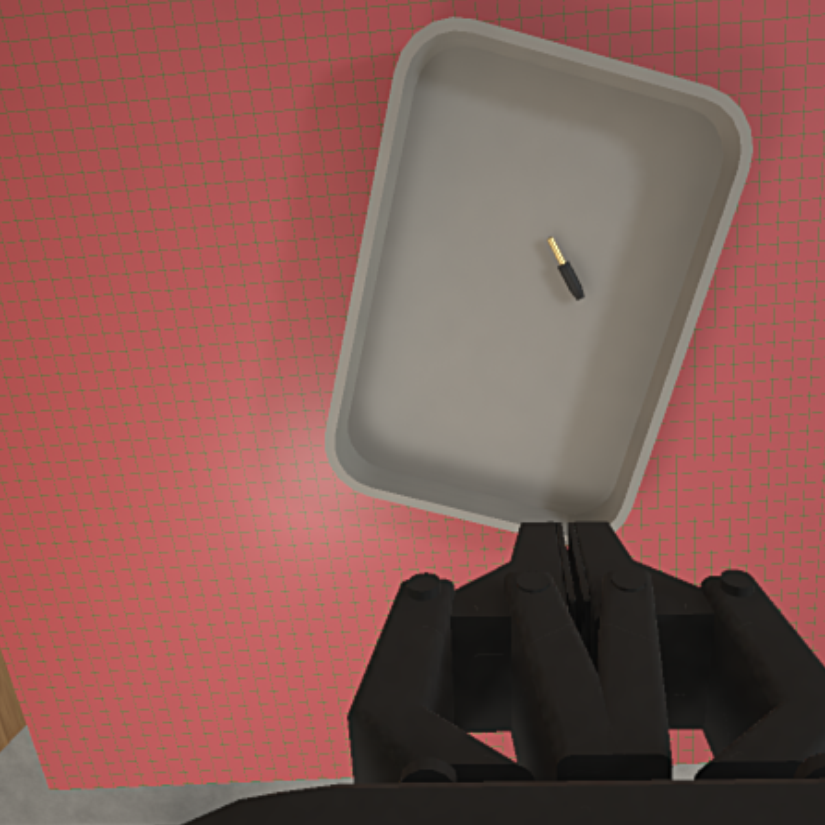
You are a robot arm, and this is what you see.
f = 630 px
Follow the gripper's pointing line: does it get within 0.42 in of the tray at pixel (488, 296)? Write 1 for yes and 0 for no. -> 0
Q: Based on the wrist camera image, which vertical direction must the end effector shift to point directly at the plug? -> up
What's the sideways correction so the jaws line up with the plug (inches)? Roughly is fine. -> 1 in to the right
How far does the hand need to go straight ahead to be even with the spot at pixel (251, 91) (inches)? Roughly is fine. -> 12 in
